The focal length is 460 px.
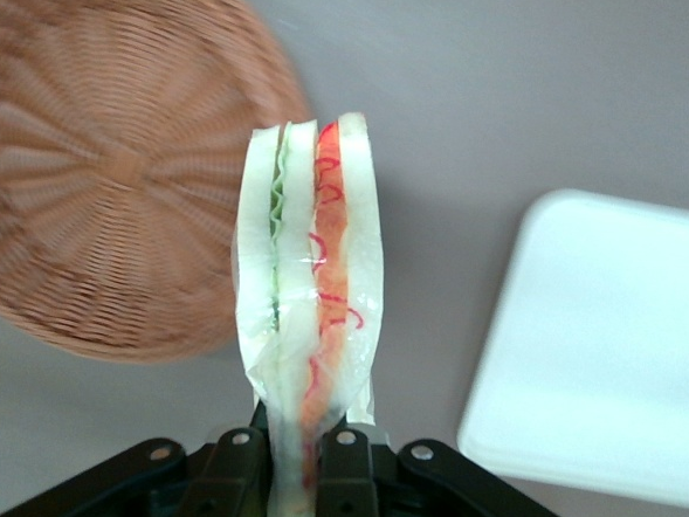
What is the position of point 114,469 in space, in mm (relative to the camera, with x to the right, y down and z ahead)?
(-53, 48, 103)

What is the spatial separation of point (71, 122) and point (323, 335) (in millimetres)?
316

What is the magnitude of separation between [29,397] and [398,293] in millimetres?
362

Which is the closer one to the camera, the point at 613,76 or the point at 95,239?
the point at 613,76

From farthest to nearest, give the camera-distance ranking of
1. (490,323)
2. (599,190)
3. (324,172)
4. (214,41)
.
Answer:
(490,323)
(599,190)
(214,41)
(324,172)

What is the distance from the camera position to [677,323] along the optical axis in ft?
1.259

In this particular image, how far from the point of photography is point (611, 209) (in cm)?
35.6

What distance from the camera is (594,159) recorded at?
347mm

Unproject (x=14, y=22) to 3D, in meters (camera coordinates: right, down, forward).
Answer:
(-0.226, -0.161, 0.307)

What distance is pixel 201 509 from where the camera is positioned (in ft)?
0.277

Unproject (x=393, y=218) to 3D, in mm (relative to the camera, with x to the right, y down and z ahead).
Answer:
(39, -32, 365)

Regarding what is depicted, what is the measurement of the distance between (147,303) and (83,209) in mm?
90

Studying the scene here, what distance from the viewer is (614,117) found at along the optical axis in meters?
0.337

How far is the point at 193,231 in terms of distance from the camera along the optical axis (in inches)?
14.13

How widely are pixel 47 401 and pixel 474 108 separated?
18.25 inches

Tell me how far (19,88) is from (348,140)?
0.312 metres

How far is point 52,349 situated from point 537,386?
0.441 m

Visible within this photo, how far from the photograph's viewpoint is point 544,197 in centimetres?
35.6

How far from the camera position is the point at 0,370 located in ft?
1.374

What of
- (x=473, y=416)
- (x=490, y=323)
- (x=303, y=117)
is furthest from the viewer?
(x=473, y=416)

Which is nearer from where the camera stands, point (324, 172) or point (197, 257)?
point (324, 172)

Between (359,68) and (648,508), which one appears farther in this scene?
(648,508)

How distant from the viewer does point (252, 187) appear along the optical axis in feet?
0.481
